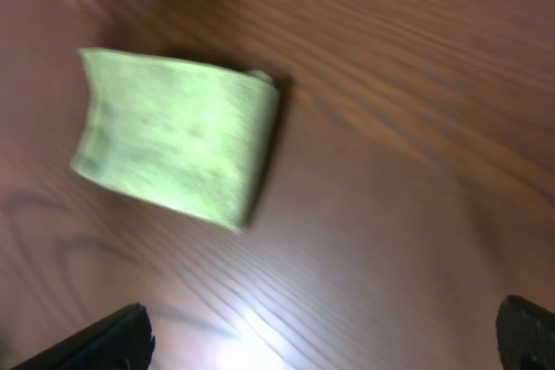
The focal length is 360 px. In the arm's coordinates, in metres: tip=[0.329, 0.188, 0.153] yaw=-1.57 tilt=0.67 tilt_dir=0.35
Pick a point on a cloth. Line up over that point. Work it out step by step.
Cloth: at (182, 113)
Where the gripper would land: (378, 291)
Error right in the image ≈ -0.139 m
Error up in the image ≈ 0.130 m
Image right, in the arm's axes = (cos(yaw), sin(yaw)) = (cos(-1.57), sin(-1.57)) = (0.001, -1.000)
Image up, in the arm's axes = (-sin(yaw), cos(yaw)) = (1.000, 0.001)
Move = error right × image right + error up × image up = -0.139 × (0.001, -1.000) + 0.130 × (1.000, 0.001) = (0.130, 0.139) m
Goal = tip + move = (0.329, 0.188) + (0.130, 0.139) = (0.459, 0.327) m
Length of the move = √(0.130² + 0.139²) = 0.190 m
Lined up before the move (within 0.02 m)? 0.190 ≥ 0.02, so no
